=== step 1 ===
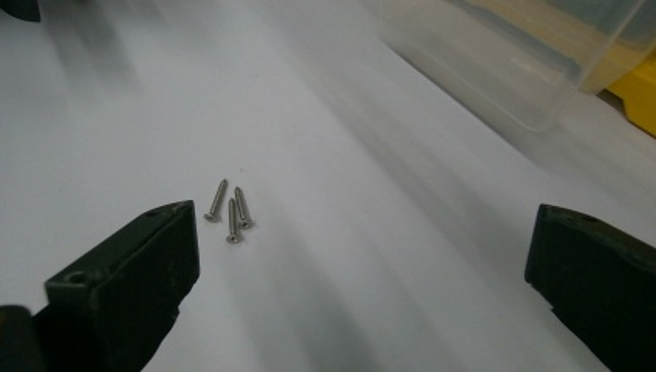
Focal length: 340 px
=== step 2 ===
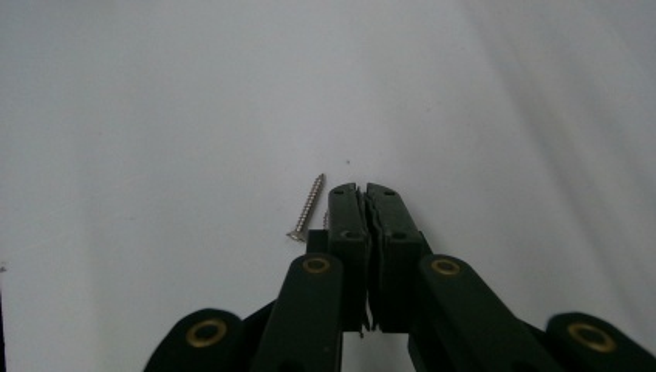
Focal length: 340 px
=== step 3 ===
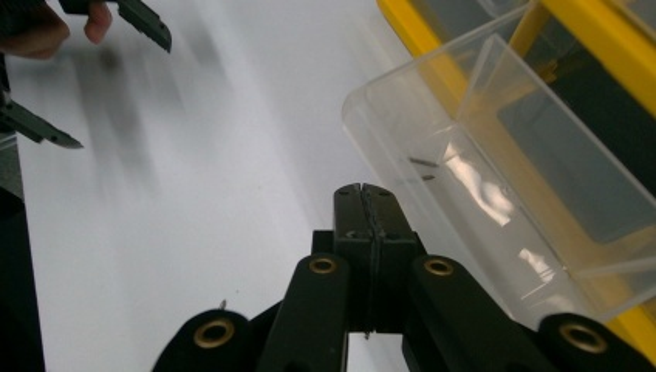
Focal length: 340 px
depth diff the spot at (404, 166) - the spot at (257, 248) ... -10 centimeters
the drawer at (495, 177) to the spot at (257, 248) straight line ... 17 centimeters
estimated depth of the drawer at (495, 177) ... 23 centimeters
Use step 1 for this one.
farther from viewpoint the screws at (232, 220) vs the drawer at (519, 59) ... the drawer
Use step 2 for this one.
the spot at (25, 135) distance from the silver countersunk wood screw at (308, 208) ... 12 centimeters
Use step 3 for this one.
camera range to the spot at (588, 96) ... 21 centimeters
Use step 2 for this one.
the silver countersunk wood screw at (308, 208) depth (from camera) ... 12 centimeters
